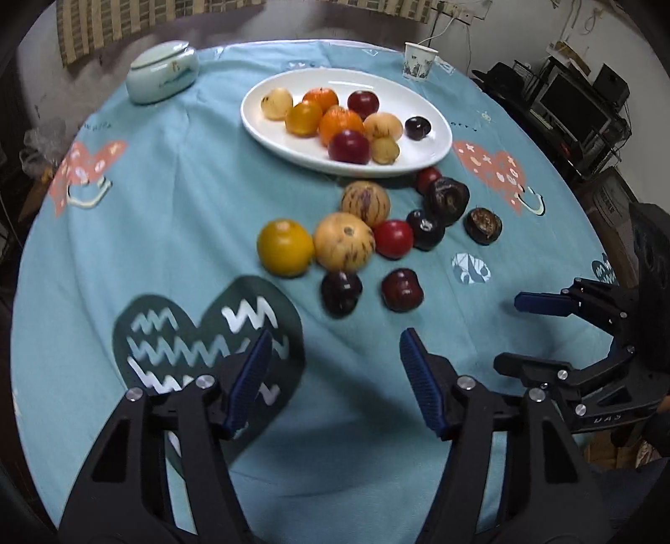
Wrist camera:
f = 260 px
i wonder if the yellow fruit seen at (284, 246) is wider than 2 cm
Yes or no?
yes
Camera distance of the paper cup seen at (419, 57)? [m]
0.371 m
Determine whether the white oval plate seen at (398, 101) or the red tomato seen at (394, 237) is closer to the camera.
the red tomato
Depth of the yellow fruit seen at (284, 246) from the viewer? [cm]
16.2 cm
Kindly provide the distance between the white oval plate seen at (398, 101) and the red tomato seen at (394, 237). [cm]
25.8 cm
